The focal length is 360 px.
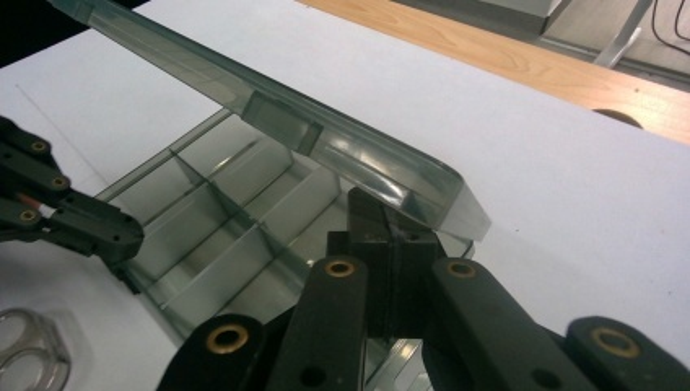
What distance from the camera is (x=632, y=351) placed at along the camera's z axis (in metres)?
0.053

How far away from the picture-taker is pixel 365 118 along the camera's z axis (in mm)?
306

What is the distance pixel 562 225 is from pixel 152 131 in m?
0.336

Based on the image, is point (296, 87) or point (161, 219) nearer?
point (161, 219)

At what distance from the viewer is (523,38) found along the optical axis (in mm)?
1450

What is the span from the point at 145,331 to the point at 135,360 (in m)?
0.016

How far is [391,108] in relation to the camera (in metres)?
0.310

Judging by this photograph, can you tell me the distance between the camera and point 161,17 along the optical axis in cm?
44.2

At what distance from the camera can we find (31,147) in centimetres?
17.7

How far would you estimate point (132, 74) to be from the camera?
37.2 centimetres

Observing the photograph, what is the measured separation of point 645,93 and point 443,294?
15.11 inches

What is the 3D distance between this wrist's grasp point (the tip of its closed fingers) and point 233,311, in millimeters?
138

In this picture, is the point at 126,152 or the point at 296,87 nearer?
the point at 126,152

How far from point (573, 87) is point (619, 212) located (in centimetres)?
16.0

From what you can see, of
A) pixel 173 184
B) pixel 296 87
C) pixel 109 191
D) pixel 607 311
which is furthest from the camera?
pixel 296 87

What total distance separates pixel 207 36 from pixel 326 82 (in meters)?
0.174

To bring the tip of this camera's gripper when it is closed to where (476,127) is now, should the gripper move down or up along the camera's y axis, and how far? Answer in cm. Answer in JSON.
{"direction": "up", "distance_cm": 6.1}

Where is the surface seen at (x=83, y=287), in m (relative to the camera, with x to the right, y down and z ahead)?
(-0.169, 0.060, 0.228)

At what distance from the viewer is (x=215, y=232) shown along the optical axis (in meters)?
0.244

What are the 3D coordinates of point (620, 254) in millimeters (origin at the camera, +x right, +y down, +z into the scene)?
(169, 37, 215)

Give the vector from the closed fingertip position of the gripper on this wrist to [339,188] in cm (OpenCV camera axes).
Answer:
(-1.2, -1.1, 13.5)

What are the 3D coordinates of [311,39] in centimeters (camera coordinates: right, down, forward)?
(-3.6, -17.0, 38.8)

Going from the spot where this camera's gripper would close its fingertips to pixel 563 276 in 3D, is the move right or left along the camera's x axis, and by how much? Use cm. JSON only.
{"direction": "right", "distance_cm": 12.2}

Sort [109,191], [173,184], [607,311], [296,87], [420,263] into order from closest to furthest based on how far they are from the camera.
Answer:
[420,263] → [607,311] → [109,191] → [173,184] → [296,87]

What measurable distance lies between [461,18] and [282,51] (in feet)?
5.064

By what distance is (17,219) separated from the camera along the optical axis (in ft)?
0.526

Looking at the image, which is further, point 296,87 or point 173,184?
point 296,87
